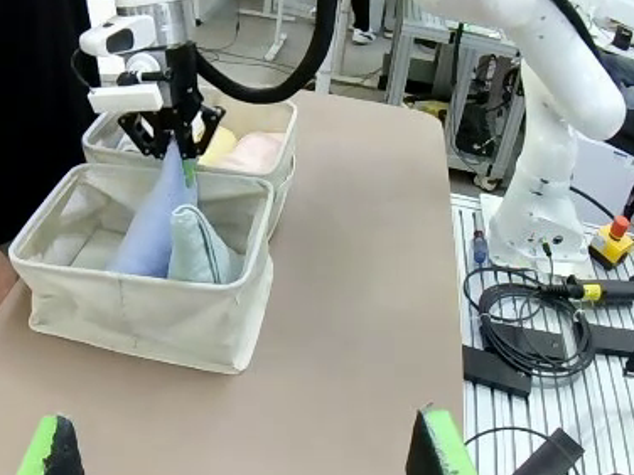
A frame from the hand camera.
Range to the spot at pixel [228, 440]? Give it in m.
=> 0.615 m
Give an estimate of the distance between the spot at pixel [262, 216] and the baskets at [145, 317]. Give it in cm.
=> 21.2 cm
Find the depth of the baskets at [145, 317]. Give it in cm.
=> 64.4 cm
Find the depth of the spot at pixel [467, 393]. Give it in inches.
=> 35.4 in
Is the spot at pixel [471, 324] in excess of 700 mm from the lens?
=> yes
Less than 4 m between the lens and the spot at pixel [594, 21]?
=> yes
